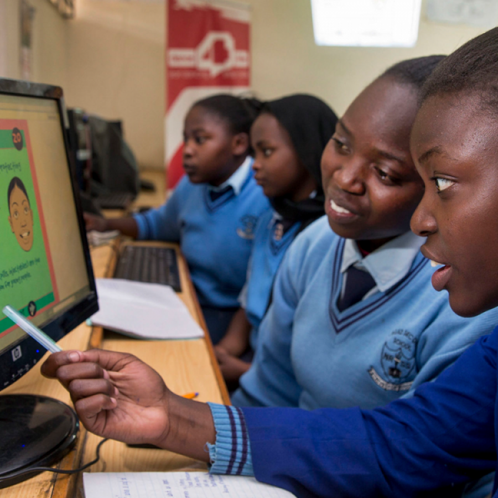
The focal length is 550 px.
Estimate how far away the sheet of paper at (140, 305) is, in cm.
120.0
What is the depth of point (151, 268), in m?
1.669
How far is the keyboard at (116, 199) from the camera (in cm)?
255.1
